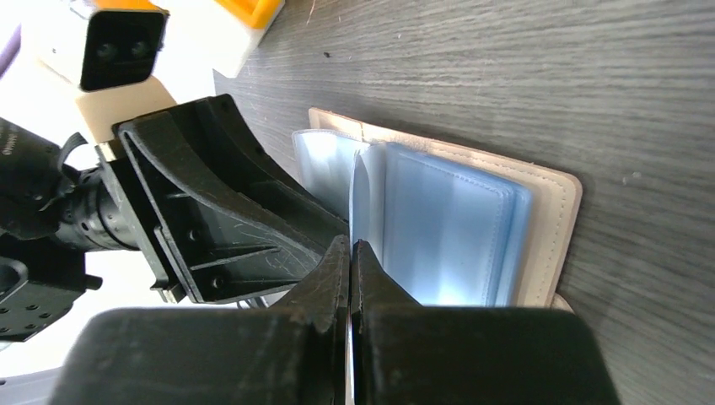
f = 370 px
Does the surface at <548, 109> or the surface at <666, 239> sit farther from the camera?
The surface at <548, 109>
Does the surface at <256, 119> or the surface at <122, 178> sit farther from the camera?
The surface at <256, 119>
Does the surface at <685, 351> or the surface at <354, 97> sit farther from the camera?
The surface at <354, 97>
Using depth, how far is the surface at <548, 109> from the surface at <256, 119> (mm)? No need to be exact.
Around 351 mm
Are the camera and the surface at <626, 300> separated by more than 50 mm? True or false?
True
